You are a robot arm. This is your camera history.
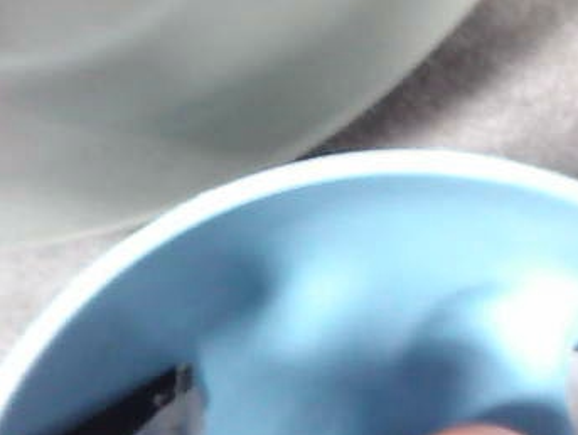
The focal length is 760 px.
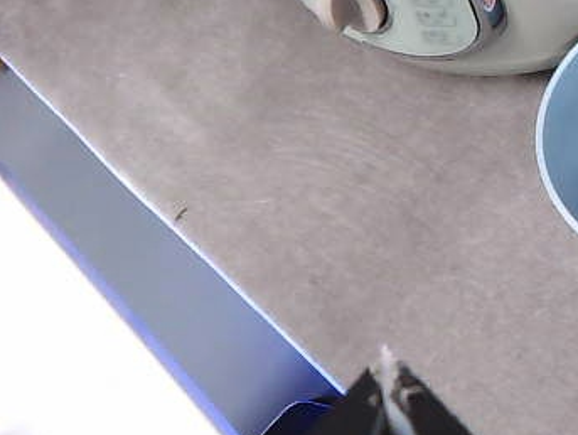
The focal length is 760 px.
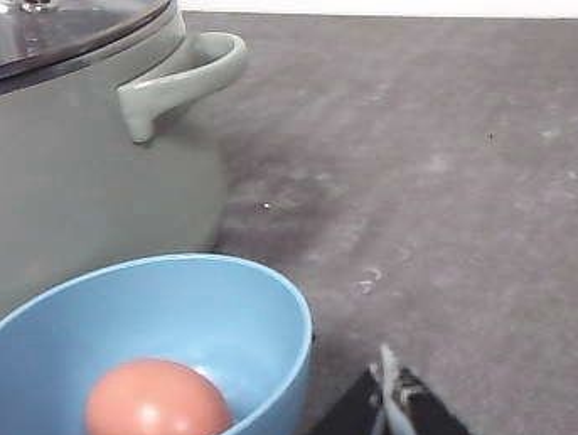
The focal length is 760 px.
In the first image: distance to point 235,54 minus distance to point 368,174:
0.040m
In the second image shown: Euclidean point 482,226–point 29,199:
0.274m
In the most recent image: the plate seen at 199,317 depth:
0.324m
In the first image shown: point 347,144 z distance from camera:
0.162m
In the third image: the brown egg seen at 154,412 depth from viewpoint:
0.271m
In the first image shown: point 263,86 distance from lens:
0.130m
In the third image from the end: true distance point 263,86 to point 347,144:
0.036m
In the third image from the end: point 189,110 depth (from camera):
0.138m
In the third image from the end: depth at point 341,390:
0.140m
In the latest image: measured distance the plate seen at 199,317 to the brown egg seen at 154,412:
0.060m
